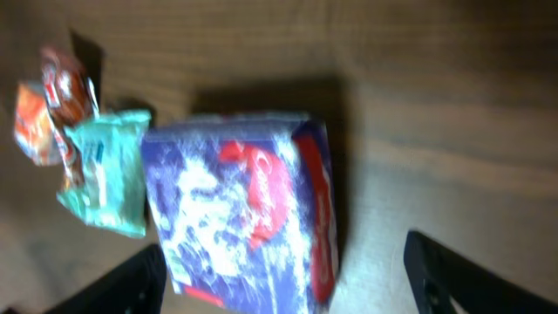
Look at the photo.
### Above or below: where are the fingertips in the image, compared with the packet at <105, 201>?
Below.

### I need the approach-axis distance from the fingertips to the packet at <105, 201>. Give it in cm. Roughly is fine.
13

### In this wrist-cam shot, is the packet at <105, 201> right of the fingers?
No.

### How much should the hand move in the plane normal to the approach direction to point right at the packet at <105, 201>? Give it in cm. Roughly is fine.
15 left / 7 down

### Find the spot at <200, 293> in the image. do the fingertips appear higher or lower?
Higher.

